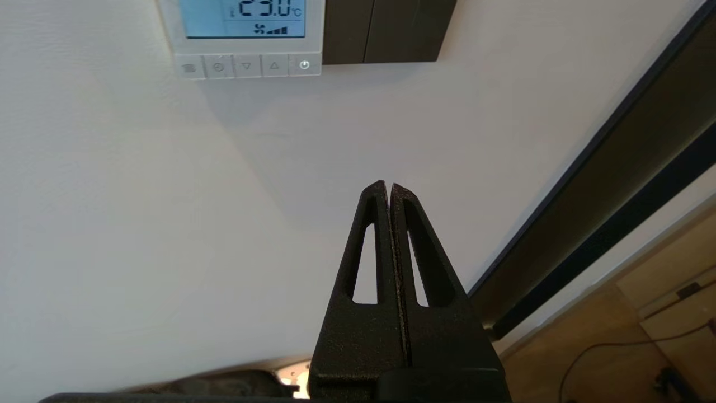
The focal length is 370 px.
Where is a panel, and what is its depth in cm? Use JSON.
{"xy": [246, 46], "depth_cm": 20.6}
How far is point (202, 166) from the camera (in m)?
0.262
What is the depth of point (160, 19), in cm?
19.0
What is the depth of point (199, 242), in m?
0.331
